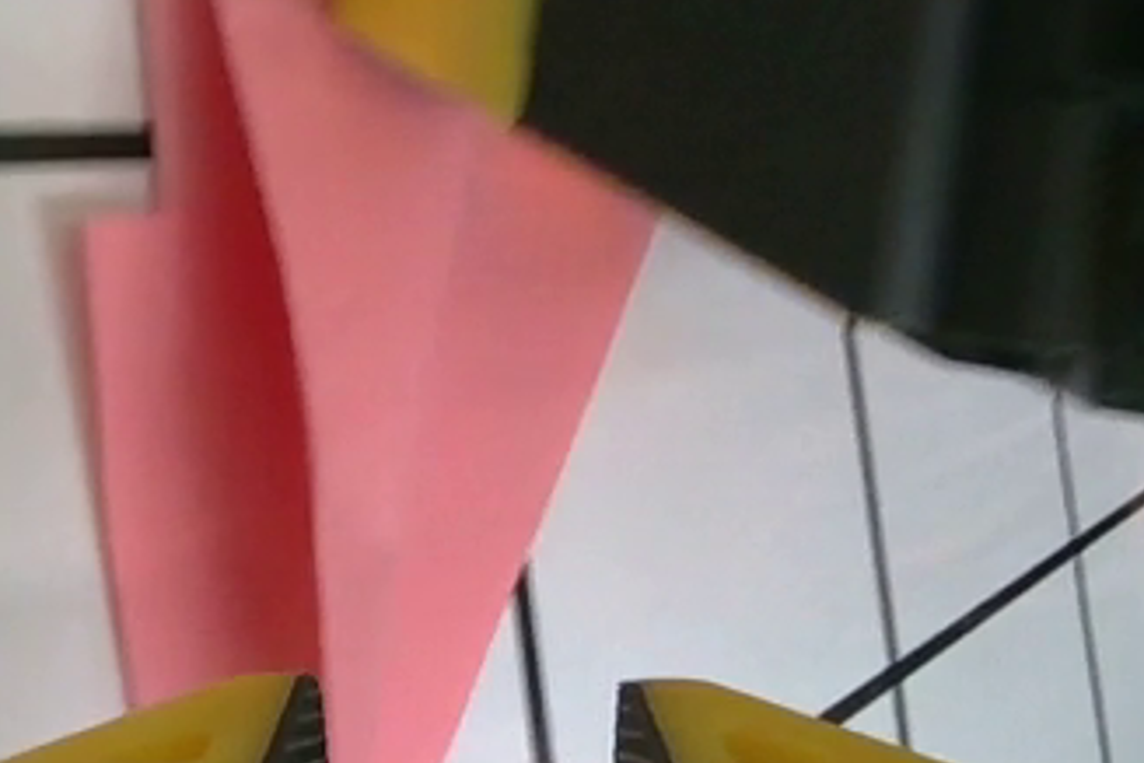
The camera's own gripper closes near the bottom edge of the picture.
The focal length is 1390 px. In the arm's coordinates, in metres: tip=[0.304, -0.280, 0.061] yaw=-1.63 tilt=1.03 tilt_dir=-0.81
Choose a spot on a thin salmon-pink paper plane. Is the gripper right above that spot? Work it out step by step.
Thin salmon-pink paper plane: pixel (355, 316)
Going straight down, the gripper lands at: (39, 682)
Error right in the picture ≈ 0.032 m
Error up in the picture ≈ 0.037 m
Picture right, in the arm's axes = (cos(yaw), sin(yaw)) = (cos(-1.63), sin(-1.63)) = (-0.059, -0.998)
Picture up, in the arm's axes = (-sin(yaw), cos(yaw)) = (0.998, -0.059)
Move = error right × picture right + error up × picture up = 0.032 × (-0.059, -0.998) + 0.037 × (0.998, -0.059) = (0.035, -0.034) m
Target = tip + move = (0.304, -0.280) + (0.035, -0.034) = (0.339, -0.314) m
Distance to move = √(0.035² + (-0.034)²) = 0.049 m
Lined up (within 0.02 m)? 0.049 ≥ 0.02, so no
